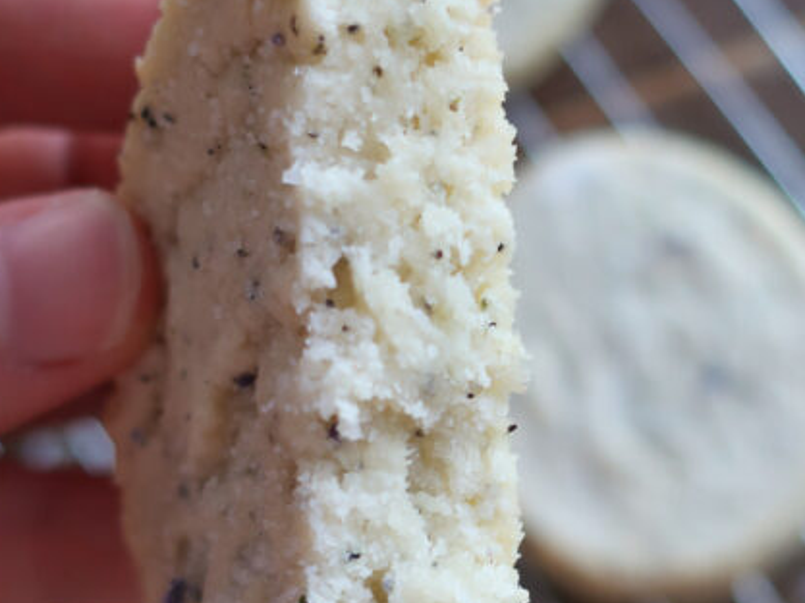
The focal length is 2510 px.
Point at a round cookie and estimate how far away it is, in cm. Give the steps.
Position in the image: (674, 368)
Edge pixels: (655, 130), (699, 592)
Size in pixels = sqrt((699 - 655)^2 + (592 - 130)^2) = 464 px
Physical size: about 6.3 cm
Depth = focal length * physical size / size in pixels = 2510 * 6.3 / 464 = 34.1 cm
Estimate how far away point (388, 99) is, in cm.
20.5
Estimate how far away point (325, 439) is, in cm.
20.3
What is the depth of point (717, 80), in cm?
36.3
